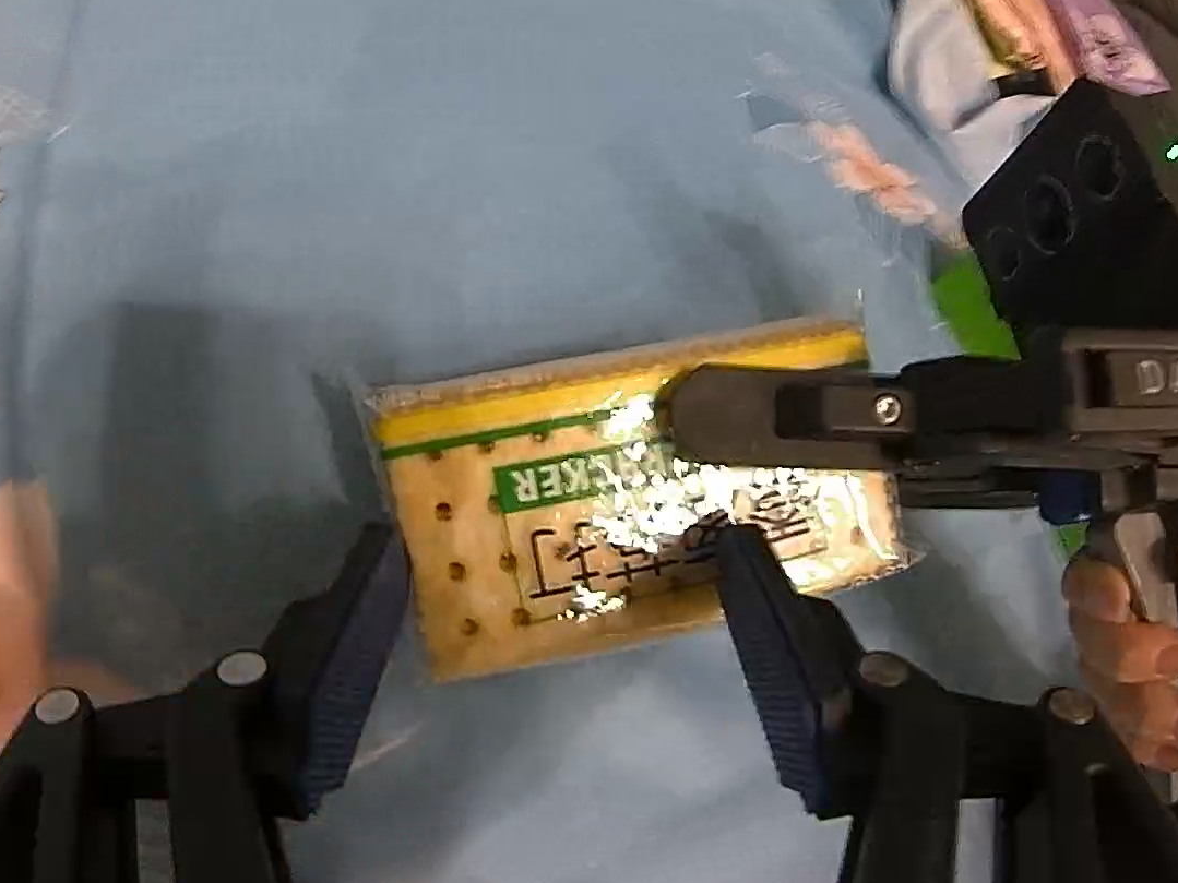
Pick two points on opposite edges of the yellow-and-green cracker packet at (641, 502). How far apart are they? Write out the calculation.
Actual span ~ 5.6 cm
Edges: (610, 353), (670, 635)
Span in pixels = sqrt((670 - 610)**2 + (635 - 353)**2) = 288 px
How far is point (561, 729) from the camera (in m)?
0.137
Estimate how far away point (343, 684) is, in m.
0.078
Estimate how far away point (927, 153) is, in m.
0.577
